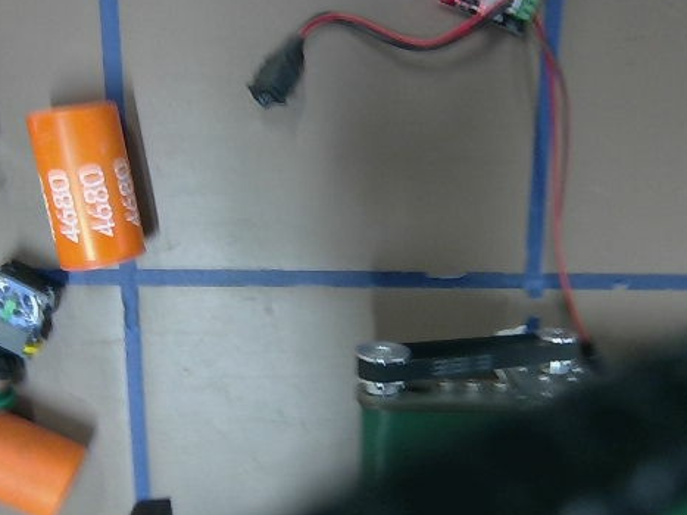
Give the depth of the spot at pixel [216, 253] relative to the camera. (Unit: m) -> 0.401 meters.
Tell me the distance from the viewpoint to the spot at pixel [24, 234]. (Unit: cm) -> 39.8 centimeters.
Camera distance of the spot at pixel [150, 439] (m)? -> 0.425 meters.
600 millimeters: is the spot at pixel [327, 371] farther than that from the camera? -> No.
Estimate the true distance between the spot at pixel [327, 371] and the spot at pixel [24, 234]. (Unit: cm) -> 19.8 centimeters.
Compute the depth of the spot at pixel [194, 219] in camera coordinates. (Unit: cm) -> 39.6 centimeters.
